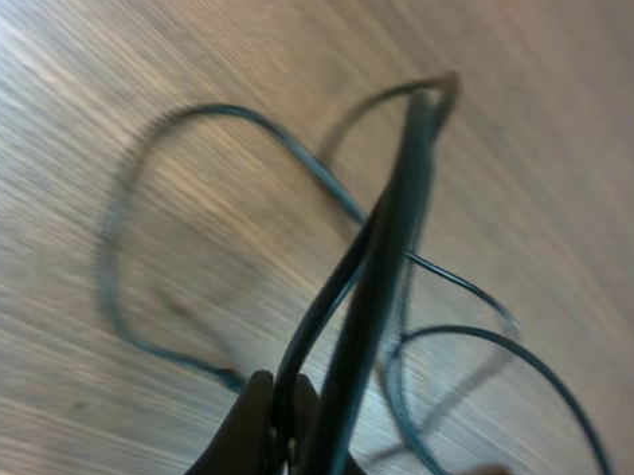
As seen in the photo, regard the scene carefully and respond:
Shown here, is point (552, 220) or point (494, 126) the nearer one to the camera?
point (494, 126)

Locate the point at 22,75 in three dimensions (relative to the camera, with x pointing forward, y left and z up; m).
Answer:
(0.145, 0.104, 0.057)

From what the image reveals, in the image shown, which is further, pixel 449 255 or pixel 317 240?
pixel 449 255

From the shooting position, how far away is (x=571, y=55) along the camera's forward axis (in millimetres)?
313

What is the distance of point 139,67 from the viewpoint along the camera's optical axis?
16.6 cm

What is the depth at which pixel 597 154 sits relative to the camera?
1.130ft

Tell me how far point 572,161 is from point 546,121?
0.04 metres

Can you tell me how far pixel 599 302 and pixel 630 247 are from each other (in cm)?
6.0

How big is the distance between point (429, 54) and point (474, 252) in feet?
0.40

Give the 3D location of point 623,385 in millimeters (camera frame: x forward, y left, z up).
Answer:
(410, -276, -134)

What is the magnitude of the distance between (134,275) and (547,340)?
0.30 metres

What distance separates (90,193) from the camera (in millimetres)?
161

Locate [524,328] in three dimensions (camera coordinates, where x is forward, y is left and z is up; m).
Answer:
(0.320, -0.147, -0.065)

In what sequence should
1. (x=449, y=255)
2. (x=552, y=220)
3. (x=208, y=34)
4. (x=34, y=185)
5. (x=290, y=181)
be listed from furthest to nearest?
(x=552, y=220) > (x=449, y=255) > (x=290, y=181) > (x=208, y=34) > (x=34, y=185)

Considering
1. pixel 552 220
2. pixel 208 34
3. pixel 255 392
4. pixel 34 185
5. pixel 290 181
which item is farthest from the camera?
pixel 552 220

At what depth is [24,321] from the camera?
15.4 cm

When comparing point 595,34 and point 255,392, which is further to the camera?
point 595,34

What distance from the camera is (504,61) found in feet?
0.91

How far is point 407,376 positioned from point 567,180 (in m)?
0.19

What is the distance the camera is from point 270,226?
0.20 m

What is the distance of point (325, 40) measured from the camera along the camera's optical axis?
0.683ft

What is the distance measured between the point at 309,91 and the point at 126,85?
8.3 cm

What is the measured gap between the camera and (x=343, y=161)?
22.1 cm
